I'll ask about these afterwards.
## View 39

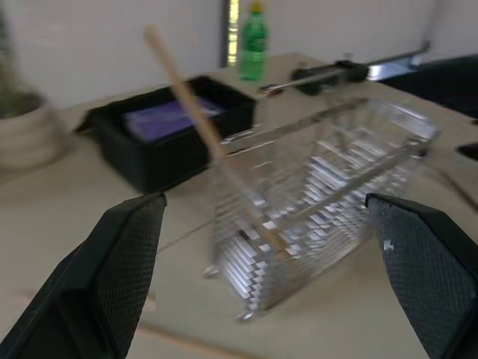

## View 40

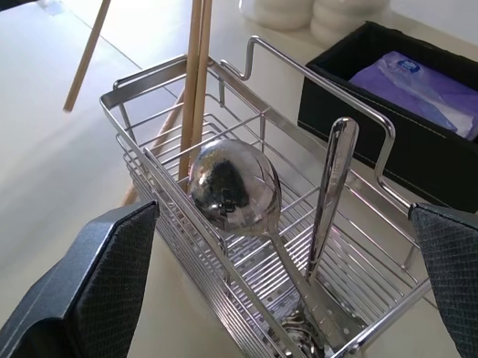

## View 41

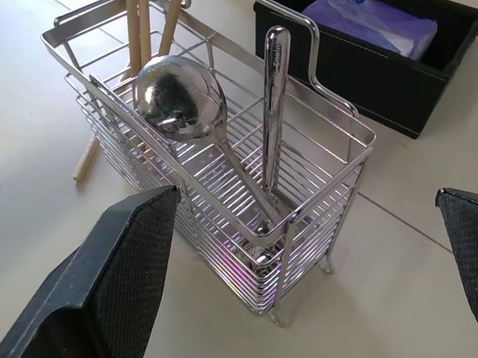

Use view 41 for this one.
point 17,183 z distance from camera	338 mm.
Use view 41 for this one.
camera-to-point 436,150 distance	346 mm.
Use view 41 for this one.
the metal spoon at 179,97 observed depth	183 mm.
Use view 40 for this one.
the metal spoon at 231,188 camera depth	170 mm.
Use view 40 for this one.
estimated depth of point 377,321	147 mm.
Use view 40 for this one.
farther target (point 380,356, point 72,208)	Point 72,208.
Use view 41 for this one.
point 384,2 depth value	405 mm.
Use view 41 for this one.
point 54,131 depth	375 mm.
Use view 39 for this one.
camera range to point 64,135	439 mm.
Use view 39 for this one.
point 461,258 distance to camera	61 mm.
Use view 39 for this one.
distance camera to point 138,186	381 mm.
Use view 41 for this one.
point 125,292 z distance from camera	69 mm.
